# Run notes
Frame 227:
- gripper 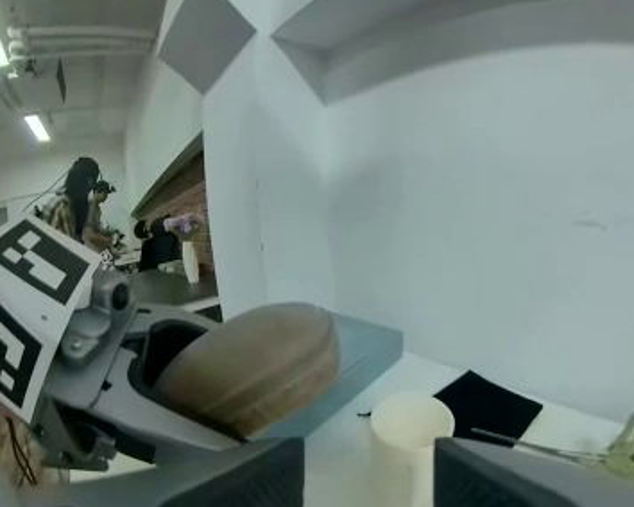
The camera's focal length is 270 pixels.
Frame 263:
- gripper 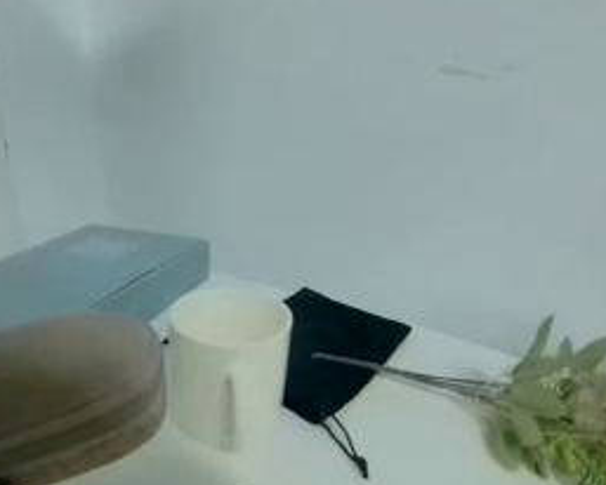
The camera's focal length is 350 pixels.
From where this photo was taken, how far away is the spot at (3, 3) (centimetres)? Looks like 39.4cm.
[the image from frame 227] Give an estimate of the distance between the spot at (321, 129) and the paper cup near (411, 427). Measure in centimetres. The distance is about 68.9cm.
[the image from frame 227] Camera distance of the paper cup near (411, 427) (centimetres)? It's 24.5cm away.
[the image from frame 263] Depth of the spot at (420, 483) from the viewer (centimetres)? Somewhere near 23.7cm.
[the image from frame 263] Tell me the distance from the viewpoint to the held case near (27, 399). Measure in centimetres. It's roughly 9.0cm from the lens.
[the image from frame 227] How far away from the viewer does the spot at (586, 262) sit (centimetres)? 28.9cm or so.
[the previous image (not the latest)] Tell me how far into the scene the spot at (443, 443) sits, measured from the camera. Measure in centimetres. Maybe 7.7cm.
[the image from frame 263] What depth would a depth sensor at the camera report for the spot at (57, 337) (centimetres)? Approximately 11.4cm.
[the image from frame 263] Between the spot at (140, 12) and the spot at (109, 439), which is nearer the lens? The spot at (109, 439).
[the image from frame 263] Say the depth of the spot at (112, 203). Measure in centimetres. It's roughly 63.7cm from the lens.
